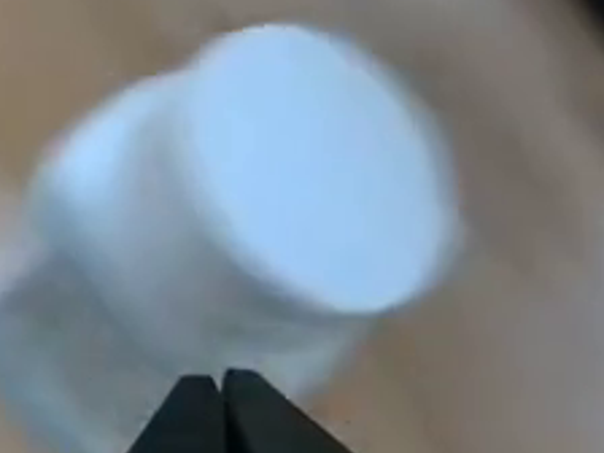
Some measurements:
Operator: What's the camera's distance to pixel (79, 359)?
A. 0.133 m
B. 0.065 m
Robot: A.
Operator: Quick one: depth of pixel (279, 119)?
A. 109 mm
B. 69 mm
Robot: A.
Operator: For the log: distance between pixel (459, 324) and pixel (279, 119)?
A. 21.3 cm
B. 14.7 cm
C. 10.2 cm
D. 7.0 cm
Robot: B.
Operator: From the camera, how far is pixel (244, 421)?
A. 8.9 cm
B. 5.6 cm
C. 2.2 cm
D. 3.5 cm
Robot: A.
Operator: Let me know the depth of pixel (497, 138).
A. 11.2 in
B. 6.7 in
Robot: A.
